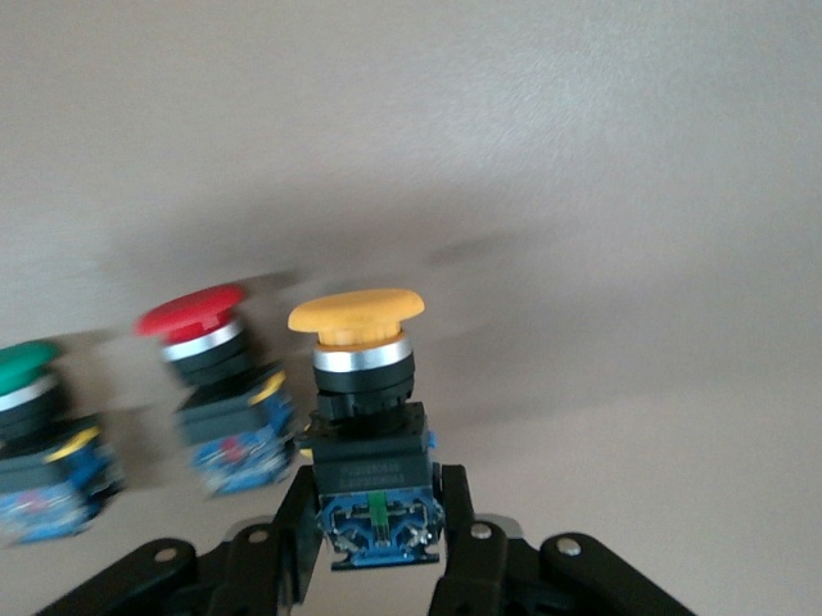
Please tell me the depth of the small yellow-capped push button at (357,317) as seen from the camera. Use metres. Its depth is about 0.139 m.
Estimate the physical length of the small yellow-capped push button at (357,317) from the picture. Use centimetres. That's around 3.5 cm.
